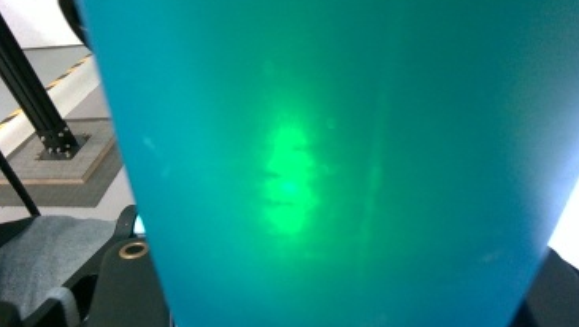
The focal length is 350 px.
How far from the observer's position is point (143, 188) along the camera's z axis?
0.168 ft

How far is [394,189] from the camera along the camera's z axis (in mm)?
45

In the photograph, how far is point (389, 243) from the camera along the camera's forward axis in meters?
0.049

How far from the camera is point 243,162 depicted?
44 mm

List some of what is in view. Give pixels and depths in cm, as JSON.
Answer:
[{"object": "bottle", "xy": [332, 159], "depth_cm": 4.3}]

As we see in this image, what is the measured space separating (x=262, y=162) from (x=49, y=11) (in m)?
3.474

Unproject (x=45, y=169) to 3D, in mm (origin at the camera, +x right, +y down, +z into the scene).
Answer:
(-992, 23, 1339)

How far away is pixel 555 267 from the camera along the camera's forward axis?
7.6cm

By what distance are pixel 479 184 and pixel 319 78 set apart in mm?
26

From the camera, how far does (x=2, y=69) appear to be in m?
1.169

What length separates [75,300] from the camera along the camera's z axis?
0.249 feet

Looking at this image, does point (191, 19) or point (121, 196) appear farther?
point (121, 196)

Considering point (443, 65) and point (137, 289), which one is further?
point (137, 289)

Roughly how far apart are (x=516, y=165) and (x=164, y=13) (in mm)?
48

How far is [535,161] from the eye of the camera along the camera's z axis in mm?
48

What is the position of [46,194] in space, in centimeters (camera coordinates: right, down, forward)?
(-92.0, 11.8, 125.0)

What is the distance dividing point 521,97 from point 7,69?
1569mm

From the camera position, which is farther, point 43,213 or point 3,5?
point 3,5
